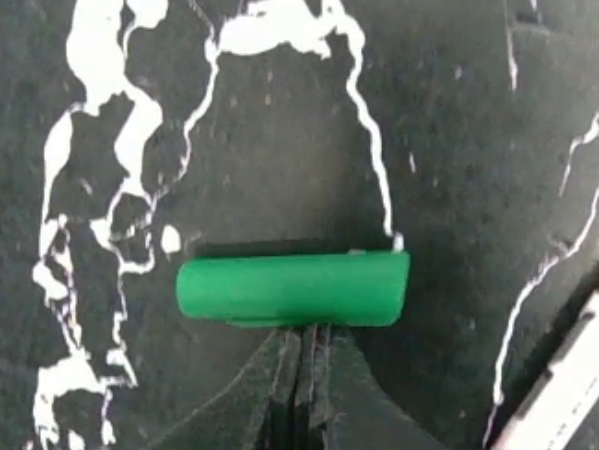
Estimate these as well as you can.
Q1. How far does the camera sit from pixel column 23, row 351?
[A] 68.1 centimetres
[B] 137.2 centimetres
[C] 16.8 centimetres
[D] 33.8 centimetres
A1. C

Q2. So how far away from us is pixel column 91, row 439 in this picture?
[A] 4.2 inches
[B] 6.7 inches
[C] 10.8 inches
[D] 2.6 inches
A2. B

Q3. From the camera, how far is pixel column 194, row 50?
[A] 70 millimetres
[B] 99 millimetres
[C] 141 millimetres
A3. C

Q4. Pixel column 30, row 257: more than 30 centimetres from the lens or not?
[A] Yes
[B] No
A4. B

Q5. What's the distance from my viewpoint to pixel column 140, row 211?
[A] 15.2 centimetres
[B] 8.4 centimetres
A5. A

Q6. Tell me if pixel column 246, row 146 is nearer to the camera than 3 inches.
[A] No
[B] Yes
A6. A

